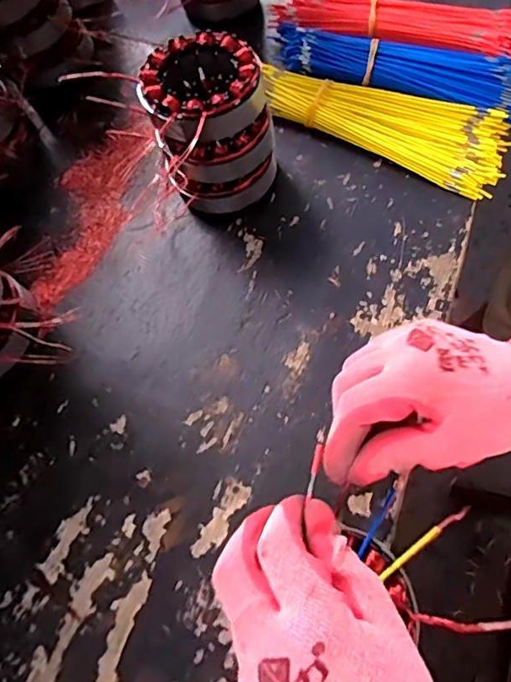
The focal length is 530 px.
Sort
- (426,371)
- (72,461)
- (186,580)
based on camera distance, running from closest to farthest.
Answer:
1. (426,371)
2. (186,580)
3. (72,461)

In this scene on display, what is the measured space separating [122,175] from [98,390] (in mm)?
192

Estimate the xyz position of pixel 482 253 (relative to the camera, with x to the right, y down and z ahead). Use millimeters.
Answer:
(438, -168, 949)

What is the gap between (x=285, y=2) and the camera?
0.49 meters

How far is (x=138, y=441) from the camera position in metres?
0.40

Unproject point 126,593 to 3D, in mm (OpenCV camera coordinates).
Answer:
(-69, 140, 365)

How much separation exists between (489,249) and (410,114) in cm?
60.9

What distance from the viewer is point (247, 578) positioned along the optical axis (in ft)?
0.88

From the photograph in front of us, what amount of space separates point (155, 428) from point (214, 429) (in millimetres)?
42

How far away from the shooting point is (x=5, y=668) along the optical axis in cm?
36.7

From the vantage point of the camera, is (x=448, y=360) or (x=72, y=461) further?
(x=72, y=461)

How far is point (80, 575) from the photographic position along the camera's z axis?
0.38 m

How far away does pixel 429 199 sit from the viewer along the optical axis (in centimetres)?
41.7

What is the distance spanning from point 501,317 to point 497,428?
32.7 cm

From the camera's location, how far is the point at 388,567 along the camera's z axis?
11.72 inches

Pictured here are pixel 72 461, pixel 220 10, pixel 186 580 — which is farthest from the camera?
pixel 220 10

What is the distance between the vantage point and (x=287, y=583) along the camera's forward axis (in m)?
0.26

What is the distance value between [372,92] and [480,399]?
0.31 meters

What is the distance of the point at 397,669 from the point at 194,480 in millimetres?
172

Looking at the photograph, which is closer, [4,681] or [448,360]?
[448,360]

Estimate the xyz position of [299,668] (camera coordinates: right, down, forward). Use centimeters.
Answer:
(2.1, 12.5, 24.2)

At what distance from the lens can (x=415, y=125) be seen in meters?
0.43

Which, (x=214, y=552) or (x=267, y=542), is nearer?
(x=267, y=542)
